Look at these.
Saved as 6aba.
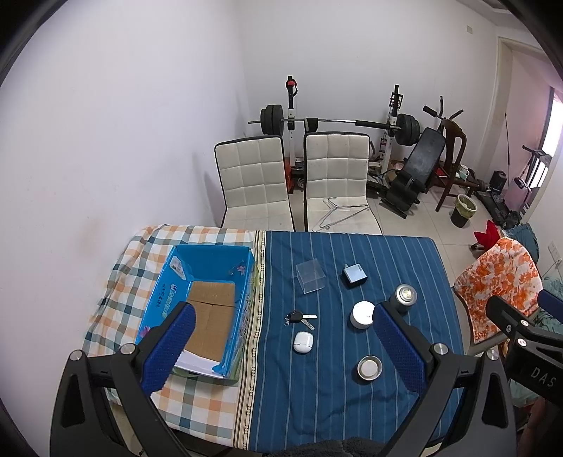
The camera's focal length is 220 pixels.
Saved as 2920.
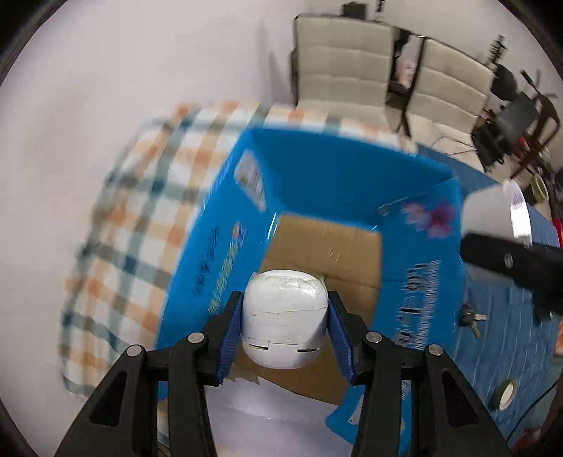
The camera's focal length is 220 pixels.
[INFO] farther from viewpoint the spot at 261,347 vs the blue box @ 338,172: the blue box @ 338,172
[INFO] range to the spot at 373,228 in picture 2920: 11 inches
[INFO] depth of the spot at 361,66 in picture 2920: 24 inches
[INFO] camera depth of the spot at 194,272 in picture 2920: 7 inches
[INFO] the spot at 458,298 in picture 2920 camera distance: 5 inches
